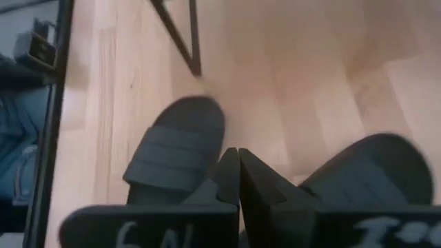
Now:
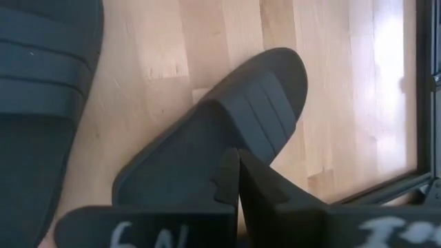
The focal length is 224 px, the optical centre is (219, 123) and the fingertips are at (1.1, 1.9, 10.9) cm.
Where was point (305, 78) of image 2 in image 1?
[426, 166]
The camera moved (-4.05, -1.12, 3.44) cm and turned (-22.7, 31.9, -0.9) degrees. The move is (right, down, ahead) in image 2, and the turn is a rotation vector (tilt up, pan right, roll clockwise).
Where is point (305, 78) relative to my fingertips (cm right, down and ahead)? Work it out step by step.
Same point in image 1: (426, 166)
Lens distortion: small
Without the rotation = (426, 166) rotated by (22.7, -31.9, 0.9) degrees = (262, 76)
Shift in x = 262 - 305 = -43 px
Pixels from centre = 262 - 219 = 43 px
Depth = (focal length × move right - pixels from centre × move ahead) / shift = (224 × (-4.05) - 43 × 3.44) / (-43) = (-907.2 - 147.92) / (-43) = -1055.12 / (-43) = 24.5 cm
Right of the camera = (x - centre x) × depth / focal length = (305 - 219) × 24.5 / 224 = 9.4 cm
Down from the camera = (y - centre y) × depth / focal length = (78 - 123) × 24.5 / 224 = -4.9 cm
Offset = (right, down, depth) - fingertips = (9.4, -4.9, 24.5) - (1.1, 1.9, 10.9) = (8.3, -6.8, 13.6) cm
Would the fingertips close on that exact spot? no
